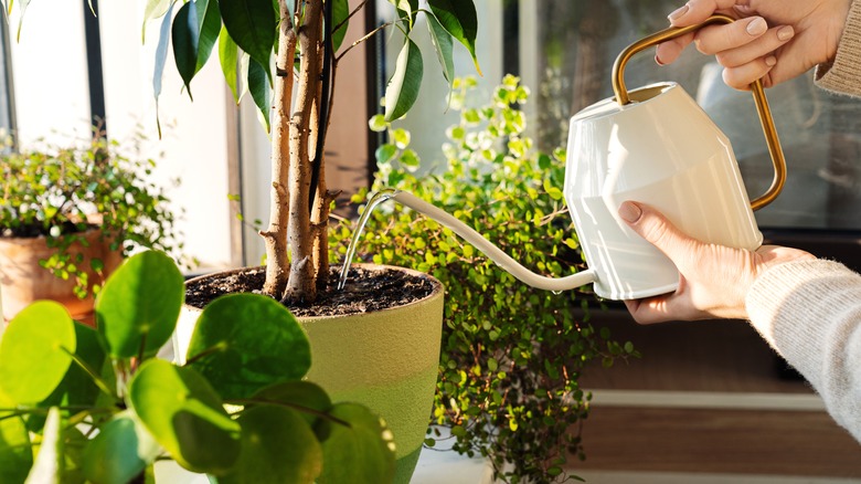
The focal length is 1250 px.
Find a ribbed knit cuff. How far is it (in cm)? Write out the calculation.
Pixel: (799, 301)
Opposite edges: (753, 325), (854, 273)
Apparent size = √((854 − 753)² + (325 − 273)²) = 114 px
Actual size ≈ 8.4 cm
Distance from the camera = focal length × actual size ÷ apparent size = 1250 × 8.4 ÷ 114 = 92.1 cm
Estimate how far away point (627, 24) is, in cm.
147.3
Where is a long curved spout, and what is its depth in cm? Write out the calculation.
Pixel: (493, 249)
Opposite edges: (392, 196), (580, 286)
Apparent size = √((580 − 392)² + (286 − 196)²) = 208 px
Actual size ≈ 15.9 cm
Distance from the camera = focal length × actual size ÷ apparent size = 1250 × 15.9 ÷ 208 = 95.6 cm
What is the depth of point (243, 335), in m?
0.671
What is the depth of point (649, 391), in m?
1.572
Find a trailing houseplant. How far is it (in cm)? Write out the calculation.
Pixel: (487, 302)
Opposite edges: (457, 80), (543, 481)
Apparent size = √((543 − 457)² + (481 − 80)²) = 410 px
Actual size ≈ 38.6 cm
Distance from the camera = focal length × actual size ÷ apparent size = 1250 × 38.6 ÷ 410 = 117.7 cm
